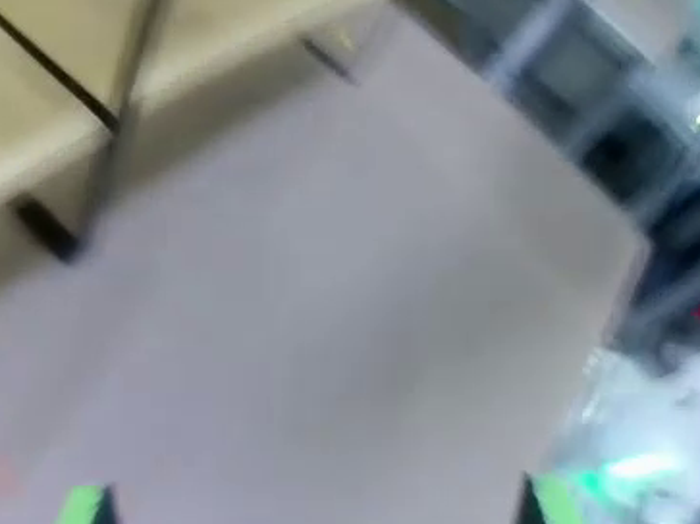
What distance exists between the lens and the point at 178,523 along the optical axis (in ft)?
1.460

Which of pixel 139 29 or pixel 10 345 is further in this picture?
pixel 10 345

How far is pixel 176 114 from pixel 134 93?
0.894 feet

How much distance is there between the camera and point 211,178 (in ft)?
2.039

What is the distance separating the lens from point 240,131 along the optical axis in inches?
26.25

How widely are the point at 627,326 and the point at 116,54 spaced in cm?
189.7

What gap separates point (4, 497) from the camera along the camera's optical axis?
39.8cm

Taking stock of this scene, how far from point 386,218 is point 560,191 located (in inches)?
11.53

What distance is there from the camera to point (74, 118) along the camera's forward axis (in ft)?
1.282

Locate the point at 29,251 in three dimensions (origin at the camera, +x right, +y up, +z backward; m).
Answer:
(-0.246, 0.011, -0.502)

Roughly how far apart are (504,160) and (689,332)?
4.792 feet

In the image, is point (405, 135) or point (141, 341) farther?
point (405, 135)

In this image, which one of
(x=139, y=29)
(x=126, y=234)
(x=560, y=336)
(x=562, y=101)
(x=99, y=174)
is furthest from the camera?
(x=562, y=101)

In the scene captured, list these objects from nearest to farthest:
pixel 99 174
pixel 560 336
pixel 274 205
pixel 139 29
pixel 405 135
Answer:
pixel 139 29 → pixel 99 174 → pixel 274 205 → pixel 560 336 → pixel 405 135

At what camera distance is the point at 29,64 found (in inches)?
15.73

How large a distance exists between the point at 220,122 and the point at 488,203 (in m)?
0.313

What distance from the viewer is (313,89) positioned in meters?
0.750

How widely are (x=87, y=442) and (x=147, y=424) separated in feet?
0.151

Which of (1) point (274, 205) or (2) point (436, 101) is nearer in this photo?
(1) point (274, 205)

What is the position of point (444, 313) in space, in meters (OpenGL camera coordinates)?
(0.091, -0.048, -0.664)

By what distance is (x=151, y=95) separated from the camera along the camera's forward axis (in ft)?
1.409

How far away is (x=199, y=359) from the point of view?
52.1cm

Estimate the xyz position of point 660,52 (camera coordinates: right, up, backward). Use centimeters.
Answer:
(77.0, 52.4, -156.9)
